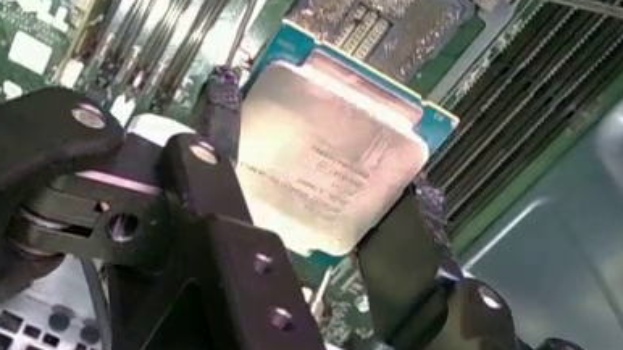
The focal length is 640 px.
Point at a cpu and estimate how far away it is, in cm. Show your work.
Location: (339, 149)
Edge pixels: (240, 103), (396, 197)
Span in the image = √((396 − 240)² + (197 − 103)²) = 182 px
Real span ≈ 4.3 cm
Distance from the camera = focal length × real span / span in the image = 640 × 4.3 / 182 = 15.1 cm
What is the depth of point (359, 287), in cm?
28.2
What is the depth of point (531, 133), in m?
0.232
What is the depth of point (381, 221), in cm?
15.5
